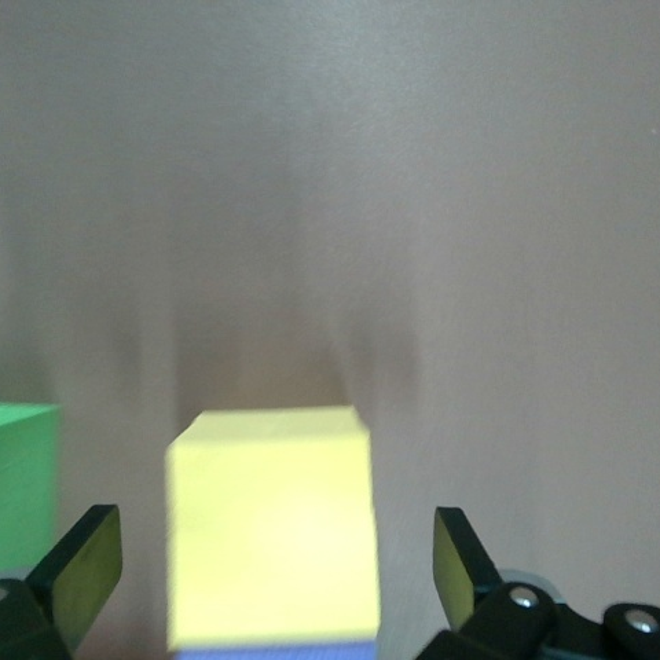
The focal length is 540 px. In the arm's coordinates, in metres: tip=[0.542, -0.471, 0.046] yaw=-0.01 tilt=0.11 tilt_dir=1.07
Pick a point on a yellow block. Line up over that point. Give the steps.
Yellow block: pixel (271, 523)
Spot straight below the gripper: (277, 537)
Offset right in the picture: about -0.002 m
Offset up in the picture: about 0.008 m
Picture right, in the arm's axes = (cos(yaw), sin(yaw)) = (cos(-0.01), sin(-0.01)) = (1.000, -0.010)
Picture up, in the arm's axes = (-sin(yaw), cos(yaw)) = (0.010, 1.000)
Move = offset right * picture right + offset up * picture up = -0.002 * (1.000, -0.010) + 0.008 * (0.010, 1.000) = (-0.002, 0.008) m
Goal = tip + move = (0.542, -0.471) + (-0.002, 0.008) = (0.540, -0.463) m
Length of the move = sqrt((-0.002)^2 + 0.008^2) = 0.008 m
Lined up before moving (within 0.02 m)? 0.008 < 0.02, so yes
